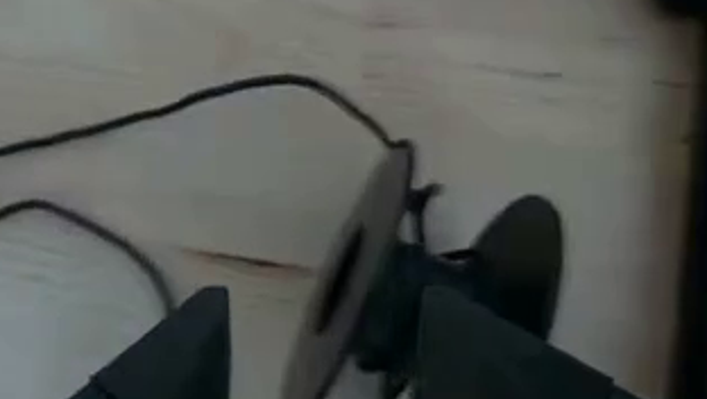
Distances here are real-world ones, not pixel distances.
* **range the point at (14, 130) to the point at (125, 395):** 0.14 m
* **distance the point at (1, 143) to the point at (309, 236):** 0.09 m
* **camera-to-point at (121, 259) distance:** 0.19 m
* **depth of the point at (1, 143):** 0.19 m
